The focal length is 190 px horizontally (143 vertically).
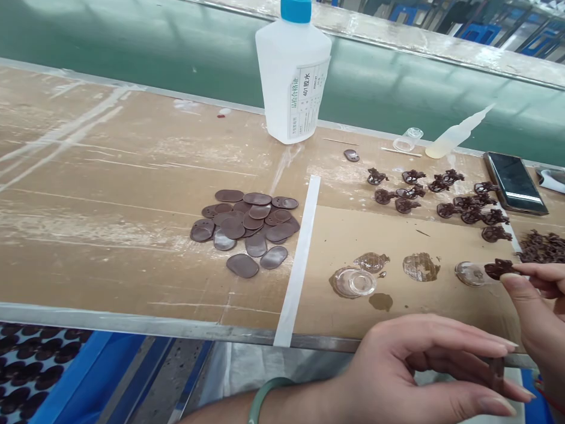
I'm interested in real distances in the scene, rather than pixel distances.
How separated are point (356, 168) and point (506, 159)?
1.009 ft

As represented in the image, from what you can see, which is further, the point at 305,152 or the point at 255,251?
the point at 305,152

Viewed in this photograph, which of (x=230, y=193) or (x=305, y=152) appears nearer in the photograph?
(x=230, y=193)

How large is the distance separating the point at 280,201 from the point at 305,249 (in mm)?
88

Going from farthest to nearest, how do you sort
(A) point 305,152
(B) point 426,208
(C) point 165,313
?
(A) point 305,152, (B) point 426,208, (C) point 165,313

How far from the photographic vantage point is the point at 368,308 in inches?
7.24

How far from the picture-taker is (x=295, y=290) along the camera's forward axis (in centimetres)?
19.9

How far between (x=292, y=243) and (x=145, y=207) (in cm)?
17.9

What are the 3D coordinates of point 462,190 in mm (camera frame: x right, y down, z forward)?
(298, -47, 265)

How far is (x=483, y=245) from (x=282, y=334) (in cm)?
29.0

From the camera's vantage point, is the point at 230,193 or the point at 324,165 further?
the point at 324,165

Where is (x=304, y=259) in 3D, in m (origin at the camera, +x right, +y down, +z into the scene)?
(0.025, 0.071, 0.215)

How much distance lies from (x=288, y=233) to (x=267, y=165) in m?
0.141

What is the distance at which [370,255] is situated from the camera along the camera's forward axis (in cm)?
21.1

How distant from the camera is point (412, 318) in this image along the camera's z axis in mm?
140

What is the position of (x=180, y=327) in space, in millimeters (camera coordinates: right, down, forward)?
(-90, 139, 193)

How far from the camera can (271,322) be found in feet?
0.616

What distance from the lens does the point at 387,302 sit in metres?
0.185

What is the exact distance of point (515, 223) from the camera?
0.235 meters

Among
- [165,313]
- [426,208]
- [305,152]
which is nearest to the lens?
[165,313]

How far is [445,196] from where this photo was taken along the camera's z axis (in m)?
0.261

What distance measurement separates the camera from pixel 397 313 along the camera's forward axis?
18.0 centimetres

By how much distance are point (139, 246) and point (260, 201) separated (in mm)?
139
